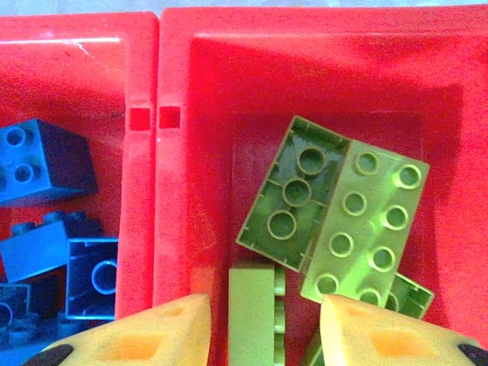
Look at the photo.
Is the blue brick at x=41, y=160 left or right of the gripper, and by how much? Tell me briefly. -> I'd say 9.5cm left.
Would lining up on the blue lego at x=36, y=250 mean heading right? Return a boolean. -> False
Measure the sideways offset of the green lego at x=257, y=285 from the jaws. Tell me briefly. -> My estimate is 0.3cm left.
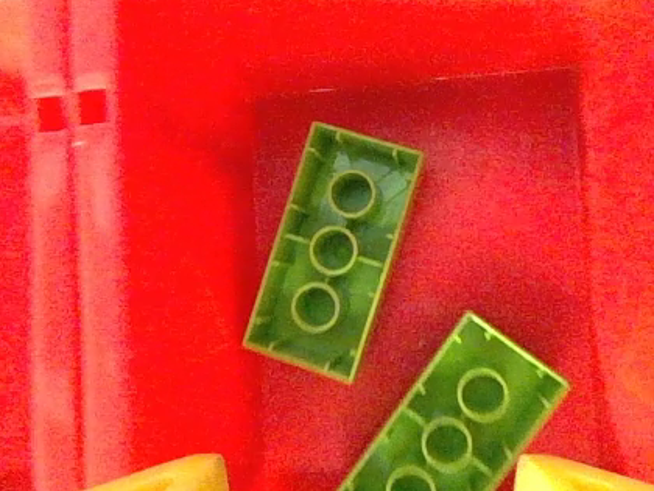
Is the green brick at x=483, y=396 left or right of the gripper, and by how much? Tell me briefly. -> I'd say 3.0cm right.
